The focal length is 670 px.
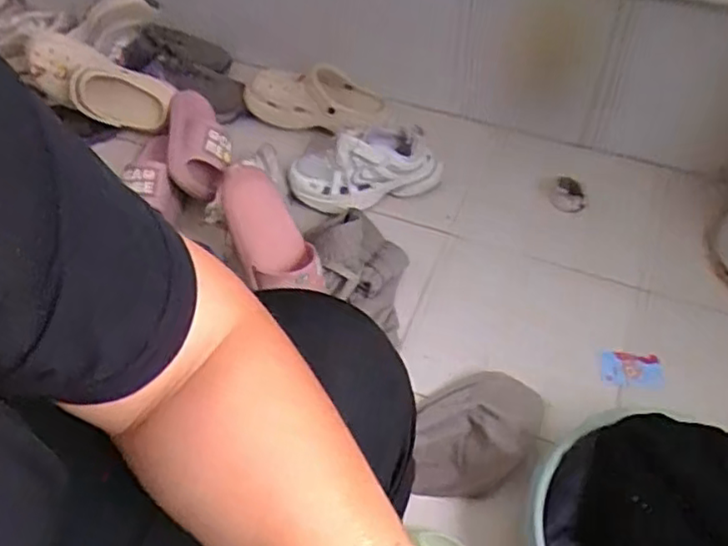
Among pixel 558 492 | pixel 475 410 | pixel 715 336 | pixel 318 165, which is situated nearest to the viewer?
pixel 558 492

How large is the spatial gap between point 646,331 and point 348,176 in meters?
0.525

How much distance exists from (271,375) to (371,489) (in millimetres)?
71

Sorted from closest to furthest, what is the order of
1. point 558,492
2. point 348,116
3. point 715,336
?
point 558,492 → point 715,336 → point 348,116

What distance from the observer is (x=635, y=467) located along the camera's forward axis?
0.672 m

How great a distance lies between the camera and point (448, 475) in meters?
0.825

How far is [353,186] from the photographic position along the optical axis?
3.716 ft

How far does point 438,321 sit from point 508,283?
0.451 feet

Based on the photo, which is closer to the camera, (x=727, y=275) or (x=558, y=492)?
(x=558, y=492)

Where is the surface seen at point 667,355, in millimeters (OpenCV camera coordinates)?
(443, 120, 980)

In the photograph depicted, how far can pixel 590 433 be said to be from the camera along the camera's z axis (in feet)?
2.414

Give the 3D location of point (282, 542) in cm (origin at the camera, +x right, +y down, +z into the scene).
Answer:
(-3.6, 11.7, 29.2)

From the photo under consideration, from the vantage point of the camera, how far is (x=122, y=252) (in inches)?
10.59

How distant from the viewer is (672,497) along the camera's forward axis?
641 mm

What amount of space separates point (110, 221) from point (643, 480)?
58.7 cm

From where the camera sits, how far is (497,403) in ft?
2.828

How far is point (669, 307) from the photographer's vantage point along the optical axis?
1.036 metres

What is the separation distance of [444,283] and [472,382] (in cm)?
24.7

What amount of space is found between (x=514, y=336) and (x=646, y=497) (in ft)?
1.402

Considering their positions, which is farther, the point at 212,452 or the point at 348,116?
the point at 348,116

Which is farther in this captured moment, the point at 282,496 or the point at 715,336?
the point at 715,336

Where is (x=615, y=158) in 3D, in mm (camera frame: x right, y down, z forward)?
(470, -214, 1252)

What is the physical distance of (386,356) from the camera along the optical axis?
426 millimetres
